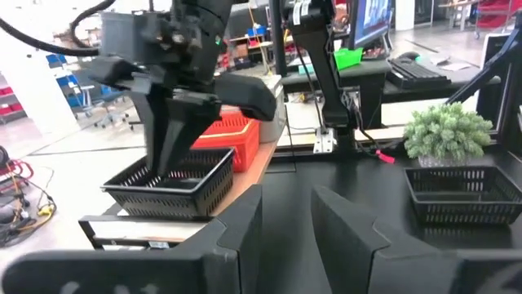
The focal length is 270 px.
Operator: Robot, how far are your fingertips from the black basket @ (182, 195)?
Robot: ~22.8 cm.
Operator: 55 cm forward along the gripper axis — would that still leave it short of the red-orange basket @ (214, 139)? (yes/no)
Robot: No.
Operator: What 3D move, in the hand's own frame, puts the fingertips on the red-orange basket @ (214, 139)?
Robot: Left: 8.5 cm, down: 6.8 cm and forward: 28.8 cm.
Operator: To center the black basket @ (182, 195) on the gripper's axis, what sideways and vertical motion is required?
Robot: Left: 10.6 cm and down: 10.1 cm.
